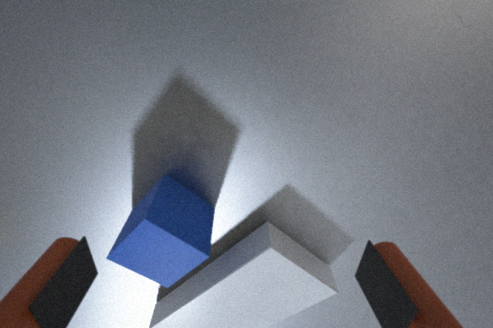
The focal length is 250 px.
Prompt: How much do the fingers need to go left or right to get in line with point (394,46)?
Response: 2.9 inches right, more or less.

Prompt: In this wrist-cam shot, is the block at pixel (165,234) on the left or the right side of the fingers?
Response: Left, I think.

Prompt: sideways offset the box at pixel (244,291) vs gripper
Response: Should be 0.4 inches right.

